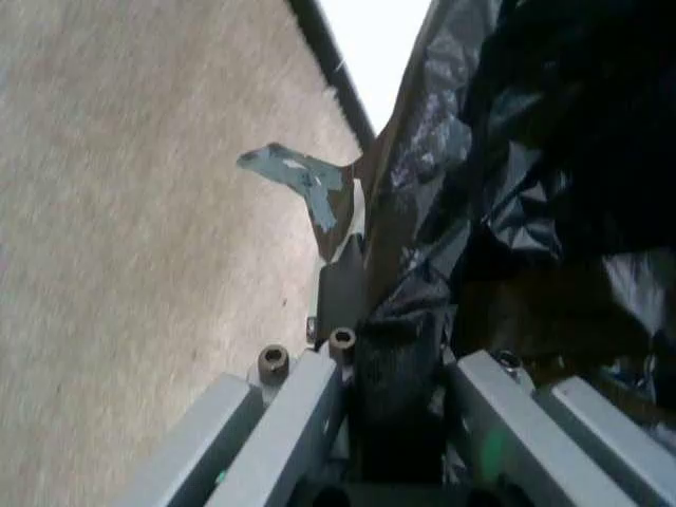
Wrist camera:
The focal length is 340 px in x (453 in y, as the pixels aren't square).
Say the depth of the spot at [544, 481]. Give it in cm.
6.1
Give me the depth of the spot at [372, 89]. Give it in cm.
60.5
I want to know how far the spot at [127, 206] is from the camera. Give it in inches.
15.4
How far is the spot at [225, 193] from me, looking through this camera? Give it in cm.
50.2
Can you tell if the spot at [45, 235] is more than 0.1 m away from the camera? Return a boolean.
True
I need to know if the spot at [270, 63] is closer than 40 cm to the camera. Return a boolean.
False
